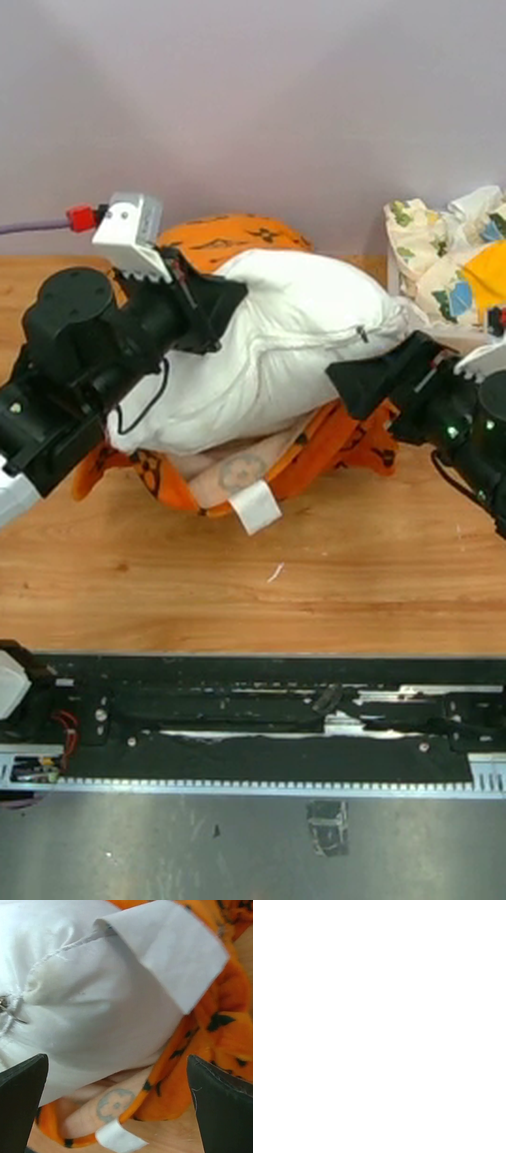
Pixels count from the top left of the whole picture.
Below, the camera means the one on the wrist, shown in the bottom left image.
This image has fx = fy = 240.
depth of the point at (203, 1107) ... 120 mm
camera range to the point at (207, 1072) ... 114 mm
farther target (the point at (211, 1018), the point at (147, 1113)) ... the point at (147, 1113)
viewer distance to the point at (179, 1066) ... 277 mm
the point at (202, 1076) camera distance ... 121 mm
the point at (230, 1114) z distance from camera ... 89 mm
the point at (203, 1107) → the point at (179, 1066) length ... 159 mm
